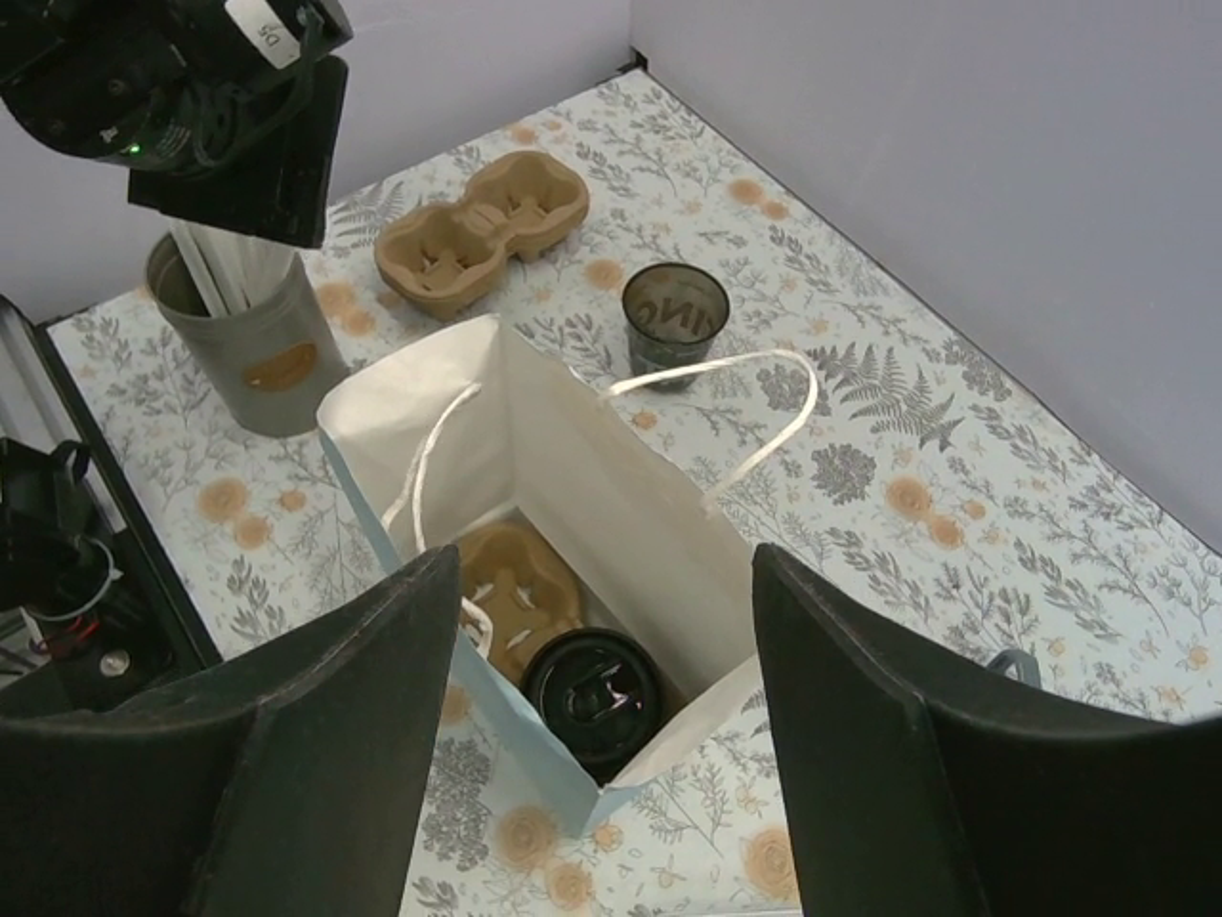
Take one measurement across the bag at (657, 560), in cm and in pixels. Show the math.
Actual size ≈ 21.1 cm
Edge pixels: (509, 328), (746, 698)
Size in the image = sqrt((746 - 509)^2 + (698 - 328)^2) = 439 px
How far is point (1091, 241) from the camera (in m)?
0.61
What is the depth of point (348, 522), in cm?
60.8
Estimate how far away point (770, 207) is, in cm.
81.2
